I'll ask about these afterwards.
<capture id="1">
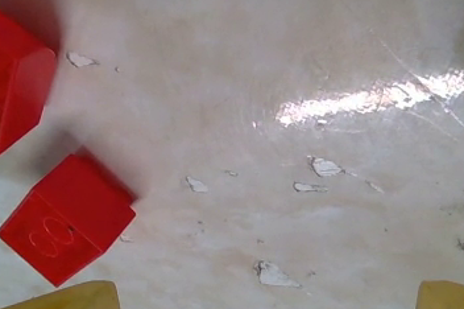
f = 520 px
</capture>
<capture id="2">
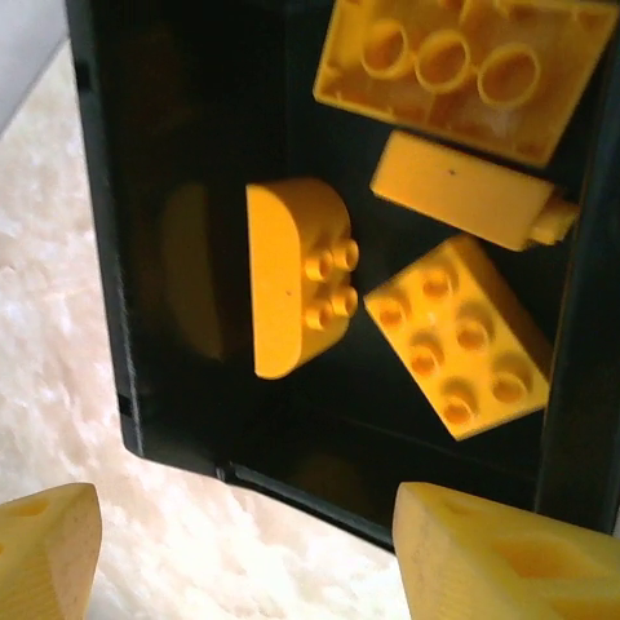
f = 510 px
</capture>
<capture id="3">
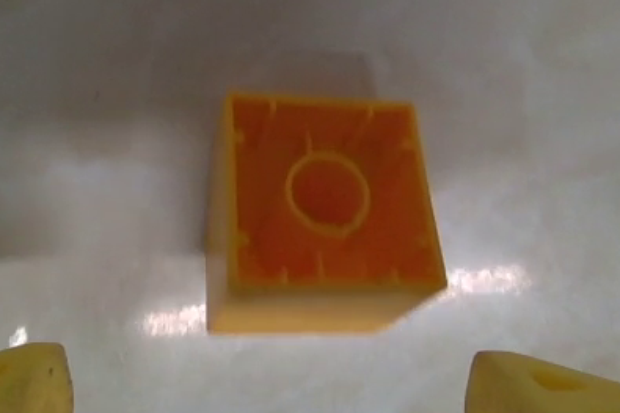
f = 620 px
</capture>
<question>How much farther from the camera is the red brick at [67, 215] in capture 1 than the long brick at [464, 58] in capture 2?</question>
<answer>58 millimetres</answer>
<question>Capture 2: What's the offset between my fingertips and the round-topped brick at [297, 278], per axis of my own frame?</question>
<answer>right 16 millimetres, up 15 millimetres, forward 75 millimetres</answer>
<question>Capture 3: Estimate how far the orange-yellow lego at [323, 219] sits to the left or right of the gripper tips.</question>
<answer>right 8 millimetres</answer>
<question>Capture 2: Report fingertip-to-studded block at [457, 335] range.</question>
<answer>77 millimetres</answer>
